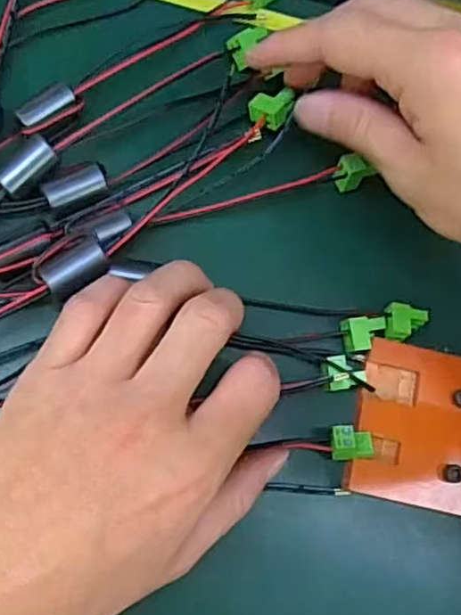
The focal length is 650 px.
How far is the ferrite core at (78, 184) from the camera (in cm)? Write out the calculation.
Opposite edges: (45, 200), (105, 175)
Real size ≈ 3.0 cm
Size in the image = √((105 − 45)² + (200 − 175)²) = 65 px
Depth = focal length × real size ÷ size in the image = 650 × 3.0 ÷ 65 = 30.0 cm
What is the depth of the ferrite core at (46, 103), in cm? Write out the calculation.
Opposite edges: (19, 123), (71, 89)
Real size ≈ 2.8 cm
Size in the image = √((71 − 19)² + (123 − 89)²) = 62 px
Depth = focal length × real size ÷ size in the image = 650 × 2.8 ÷ 62 = 29.4 cm
